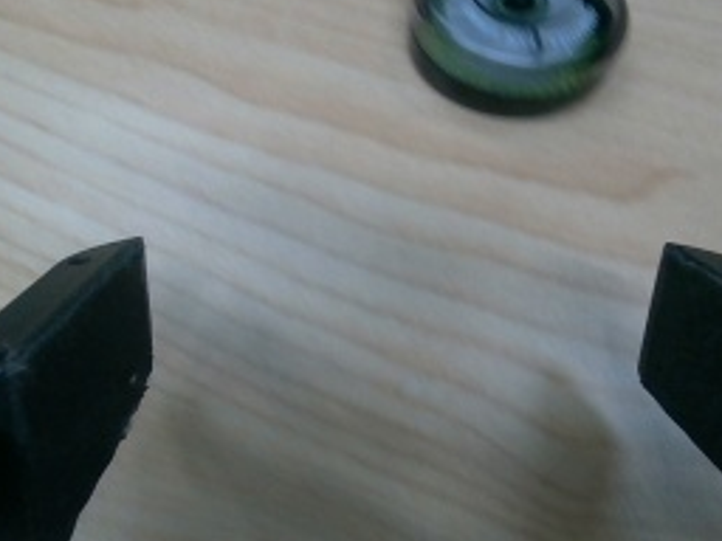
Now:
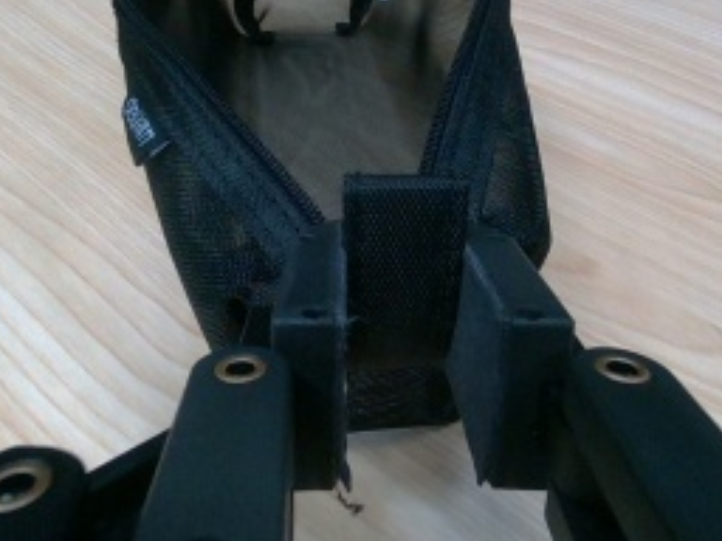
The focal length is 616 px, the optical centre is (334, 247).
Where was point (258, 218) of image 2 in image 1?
out of view
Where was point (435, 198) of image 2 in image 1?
out of view
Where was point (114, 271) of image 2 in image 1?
out of view
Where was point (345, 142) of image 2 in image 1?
out of view
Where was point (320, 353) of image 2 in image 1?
on the gripper
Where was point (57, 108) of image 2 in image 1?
out of view
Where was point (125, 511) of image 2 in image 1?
on the gripper
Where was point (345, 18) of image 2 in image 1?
out of view
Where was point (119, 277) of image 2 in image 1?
out of view
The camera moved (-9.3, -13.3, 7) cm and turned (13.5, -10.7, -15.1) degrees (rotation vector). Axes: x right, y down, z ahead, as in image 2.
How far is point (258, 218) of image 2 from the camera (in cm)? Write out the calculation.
Match in image 1: out of view, so can't triangulate
Estimated depth ~ 10.3 cm
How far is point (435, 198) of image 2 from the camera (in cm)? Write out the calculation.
Match in image 1: out of view, so can't triangulate
Estimated depth ~ 8.7 cm
